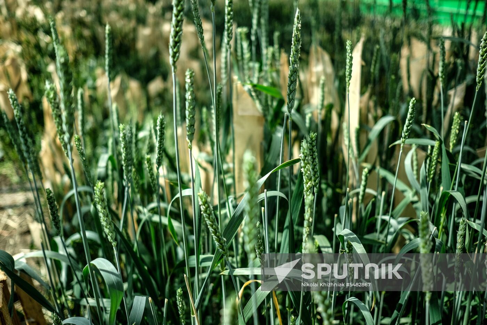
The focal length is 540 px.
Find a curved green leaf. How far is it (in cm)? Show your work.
Position in the image: (236, 225)
Endpoints: (194, 304), (297, 158)
Apparent span = sqrt((297 - 194)**2 + (304 - 158)**2) = 179 px
Physical span ~ 21.0 cm
Distance from the camera = focal length * physical span / apparent span = 540 * 21.0 / 179 = 63.4 cm
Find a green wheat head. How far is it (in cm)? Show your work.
Position in the image: (64, 85)
Endpoints: (52, 20), (70, 142)
Apparent span = sqrt((70 - 52)**2 + (142 - 20)**2) = 123 px
Physical span ~ 11.3 cm
Distance from the camera = focal length * physical span / apparent span = 540 * 11.3 / 123 = 49.6 cm
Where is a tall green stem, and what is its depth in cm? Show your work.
Position in the image: (179, 173)
Endpoints: (172, 68), (189, 276)
Apparent span = sqrt((189 - 172)**2 + (276 - 68)**2) = 209 px
Physical span ~ 21.4 cm
Distance from the camera = focal length * physical span / apparent span = 540 * 21.4 / 209 = 55.3 cm
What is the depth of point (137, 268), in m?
0.76
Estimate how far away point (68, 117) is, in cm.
50.2
